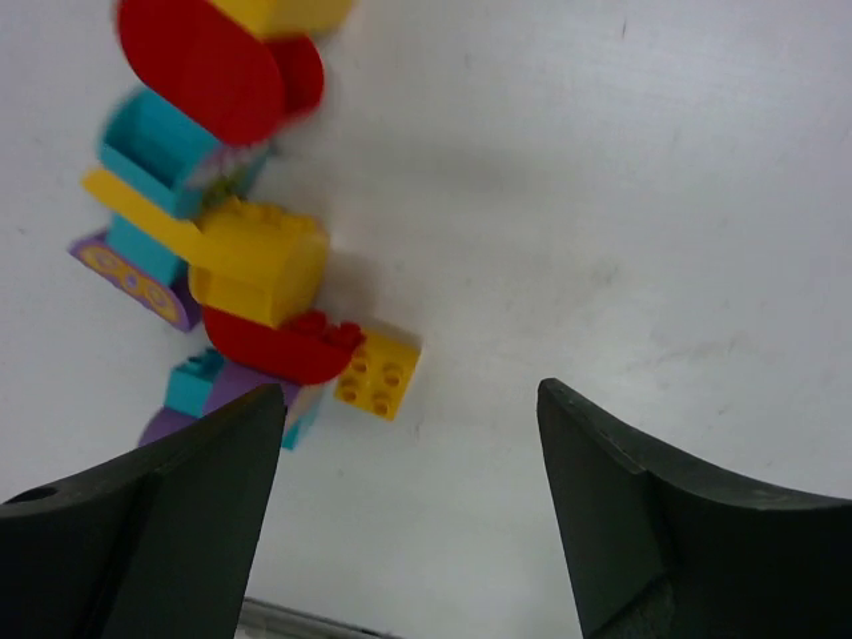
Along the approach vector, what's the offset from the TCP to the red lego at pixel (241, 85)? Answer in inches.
3.6in

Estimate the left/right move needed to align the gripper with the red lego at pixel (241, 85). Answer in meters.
0.057m to the left

